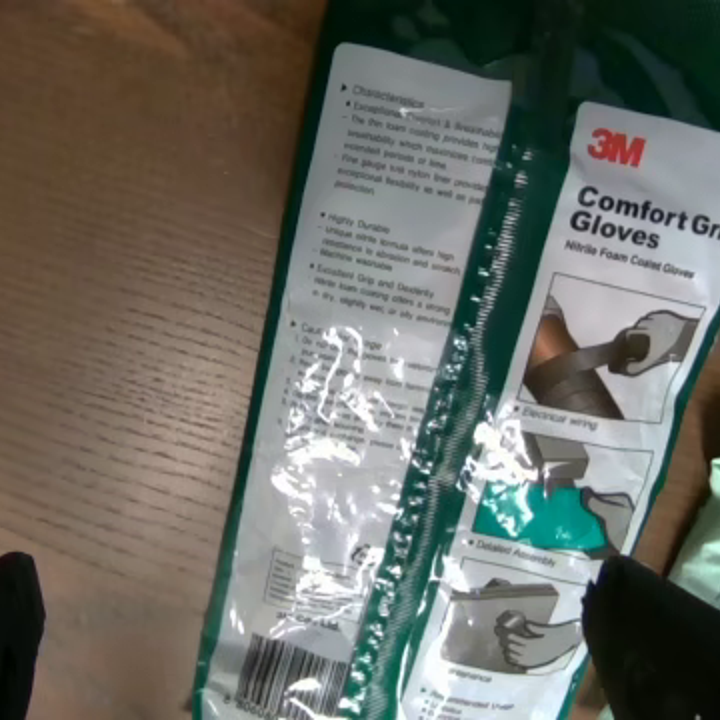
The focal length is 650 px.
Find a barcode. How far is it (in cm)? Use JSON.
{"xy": [293, 681], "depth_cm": 22.8}
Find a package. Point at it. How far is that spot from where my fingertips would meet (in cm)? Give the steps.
Where the fingertips would meet: pixel (302, 591), depth ≈ 9.5 cm
Package: pixel (551, 141), depth ≈ 17.7 cm
Forward = object depth - fingertip depth = 17.7 - 9.5 = 8.2 cm
Right of the fingertips ≈ 6.7 cm
Down from the fingertips ≈ -9.4 cm
Total distance = √(forward² + right² + down²) = √(8.2² + 6.7² + (-9.4)²) = 14.2 cm
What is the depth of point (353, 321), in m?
0.194
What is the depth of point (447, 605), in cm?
21.3
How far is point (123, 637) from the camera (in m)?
0.246
